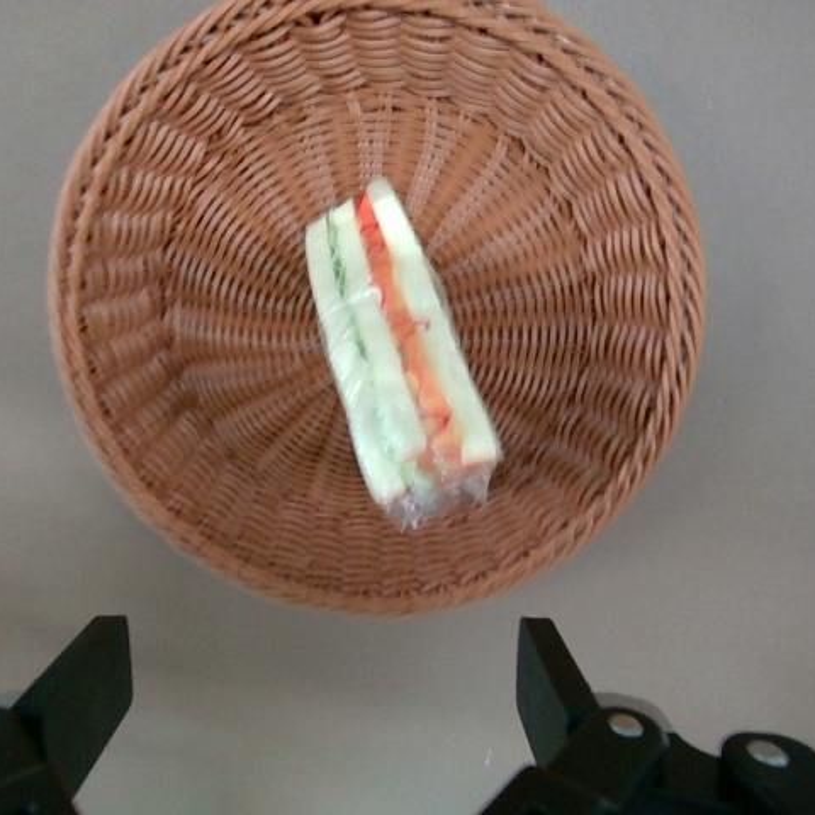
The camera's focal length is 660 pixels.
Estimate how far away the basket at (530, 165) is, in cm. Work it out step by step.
Physical span ≈ 29.4 cm
Opposite edges: (51, 307), (702, 307)
Span in pixels = 702 - 51 = 651 px
Distance = focal length × physical span / span in pixels = 660 × 29.4 / 651 = 29.8 cm
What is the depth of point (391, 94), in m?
0.31
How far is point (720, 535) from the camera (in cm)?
37.8
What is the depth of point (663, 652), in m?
0.41
